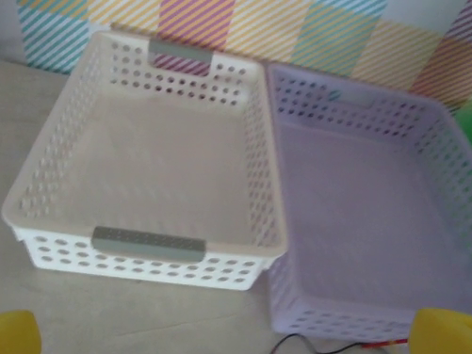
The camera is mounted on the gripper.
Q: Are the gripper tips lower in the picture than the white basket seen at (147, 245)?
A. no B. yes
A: B. yes
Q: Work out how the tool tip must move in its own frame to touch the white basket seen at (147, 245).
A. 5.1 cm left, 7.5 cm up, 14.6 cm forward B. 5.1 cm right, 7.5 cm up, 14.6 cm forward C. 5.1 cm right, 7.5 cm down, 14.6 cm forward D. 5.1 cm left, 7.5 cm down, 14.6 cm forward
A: D. 5.1 cm left, 7.5 cm down, 14.6 cm forward
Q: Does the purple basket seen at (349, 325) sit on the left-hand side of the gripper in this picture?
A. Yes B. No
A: B. No
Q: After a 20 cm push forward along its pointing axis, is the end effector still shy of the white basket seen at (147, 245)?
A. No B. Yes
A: A. No
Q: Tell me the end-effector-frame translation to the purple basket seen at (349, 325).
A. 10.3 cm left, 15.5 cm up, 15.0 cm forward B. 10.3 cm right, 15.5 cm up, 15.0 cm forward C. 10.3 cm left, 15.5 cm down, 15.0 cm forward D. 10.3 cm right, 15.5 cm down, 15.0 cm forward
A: D. 10.3 cm right, 15.5 cm down, 15.0 cm forward
